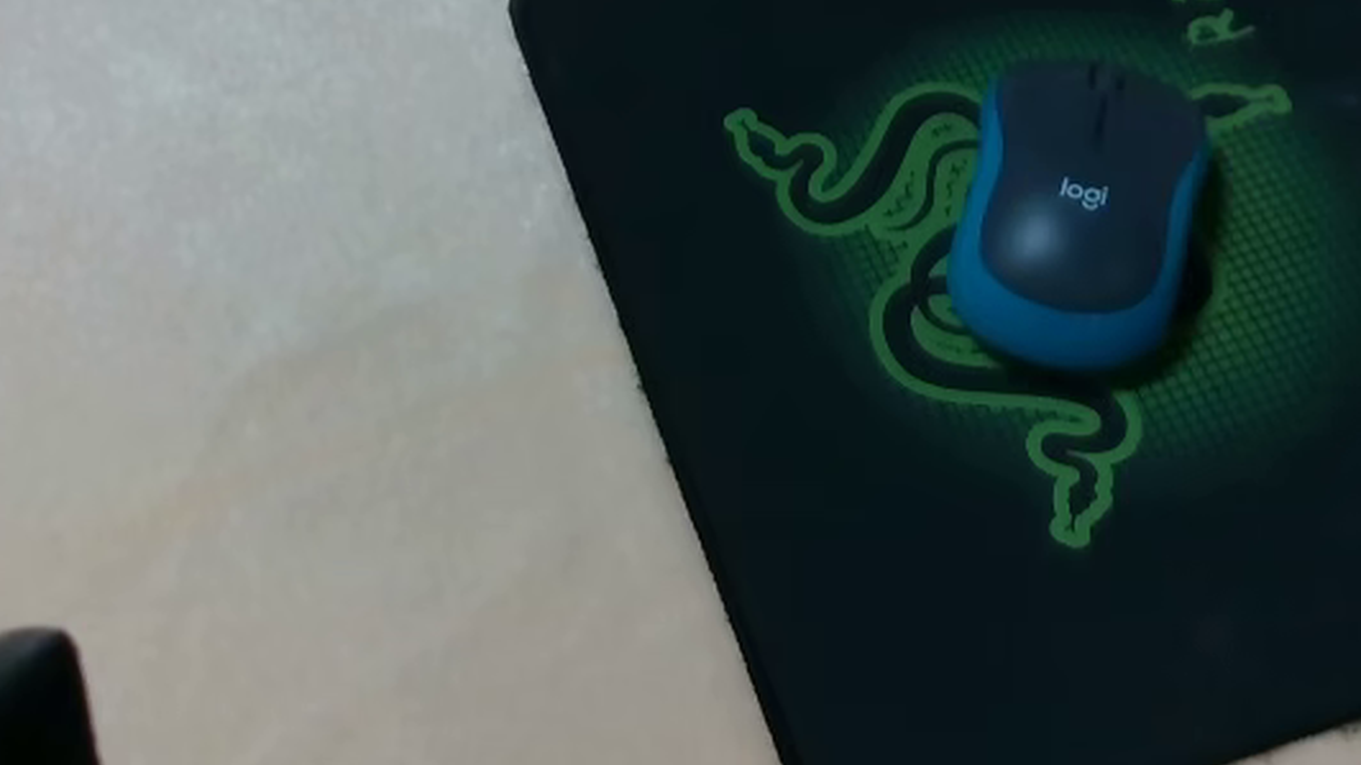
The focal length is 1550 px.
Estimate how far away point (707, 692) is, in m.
0.351
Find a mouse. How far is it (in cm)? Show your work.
Location: (1083, 211)
Endpoints: (969, 192), (1187, 238)
Size in pixels = √((1187 - 969)² + (238 - 192)²) = 223 px
Physical size ≈ 5.2 cm
Depth = focal length × physical size / size in pixels = 1550 × 5.2 / 223 = 36.1 cm
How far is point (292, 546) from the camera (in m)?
0.371
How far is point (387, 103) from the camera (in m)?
0.438
